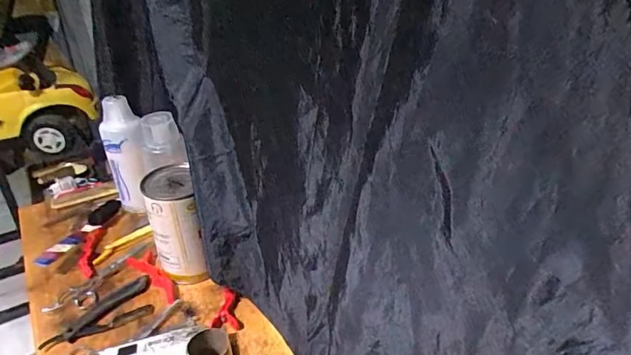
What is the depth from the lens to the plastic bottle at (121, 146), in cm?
69.6
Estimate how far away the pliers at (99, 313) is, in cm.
55.4
